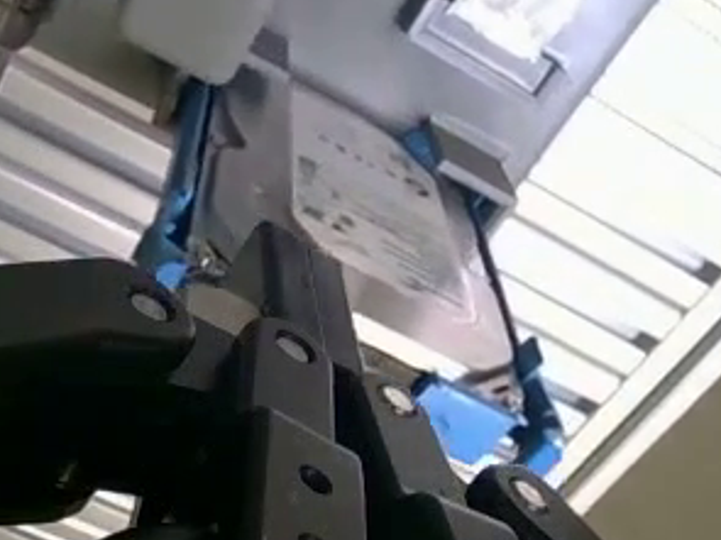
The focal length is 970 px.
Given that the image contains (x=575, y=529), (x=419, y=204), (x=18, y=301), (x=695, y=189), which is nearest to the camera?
(x=18, y=301)

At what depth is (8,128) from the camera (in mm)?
360

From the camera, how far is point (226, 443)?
98 mm

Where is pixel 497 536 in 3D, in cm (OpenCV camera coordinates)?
(1.4, 2.7, 9.9)

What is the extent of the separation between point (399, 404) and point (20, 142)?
0.282 metres

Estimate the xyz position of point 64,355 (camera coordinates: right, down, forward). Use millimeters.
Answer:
(-29, 8, 91)

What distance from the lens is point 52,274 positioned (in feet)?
0.327

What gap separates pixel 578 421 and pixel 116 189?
23.4 centimetres

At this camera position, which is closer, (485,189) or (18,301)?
(18,301)

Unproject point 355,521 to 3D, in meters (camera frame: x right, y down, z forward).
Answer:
(-0.001, 0.023, 0.088)

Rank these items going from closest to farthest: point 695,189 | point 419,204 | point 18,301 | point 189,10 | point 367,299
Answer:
point 18,301 → point 189,10 → point 367,299 → point 419,204 → point 695,189

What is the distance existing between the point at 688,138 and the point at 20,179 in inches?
10.25

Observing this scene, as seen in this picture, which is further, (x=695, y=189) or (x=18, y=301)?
(x=695, y=189)

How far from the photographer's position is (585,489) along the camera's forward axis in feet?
1.544

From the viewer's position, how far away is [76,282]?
0.329ft

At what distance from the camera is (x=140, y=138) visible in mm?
367

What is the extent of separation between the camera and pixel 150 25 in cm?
20.4

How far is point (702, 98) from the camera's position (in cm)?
38.1

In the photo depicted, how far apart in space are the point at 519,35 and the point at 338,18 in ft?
0.205

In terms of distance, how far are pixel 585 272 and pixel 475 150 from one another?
8.5 cm

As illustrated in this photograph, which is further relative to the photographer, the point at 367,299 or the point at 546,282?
the point at 546,282

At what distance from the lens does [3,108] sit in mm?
357
